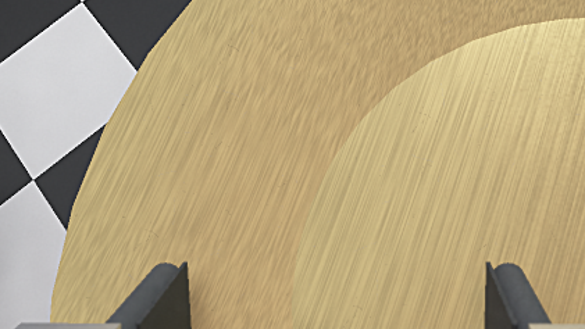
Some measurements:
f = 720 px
Prompt: From fingertips to the plate at [474, 124], what's the distance?
Response: 2.3in

Prompt: In the wrist-mounted camera's picture, how far above or below the tool's aim does the point at [113, 250] appear?
Response: up by 0.3in

Prompt: on the wrist cam picture how far up or down is the point at [78, 14] from where the fingers aim
Response: up by 2.5in

Prompt: Lateral offset, tool tip to the point at [78, 14]?
Response: left by 3.3in

